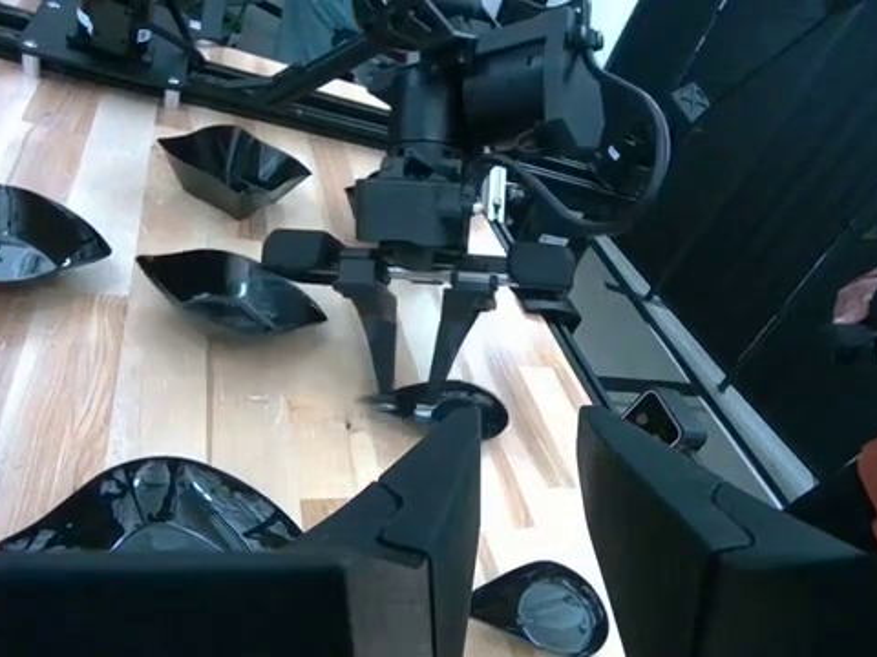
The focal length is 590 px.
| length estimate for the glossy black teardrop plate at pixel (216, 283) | 0.112 m |
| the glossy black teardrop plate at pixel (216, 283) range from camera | 0.358 m |
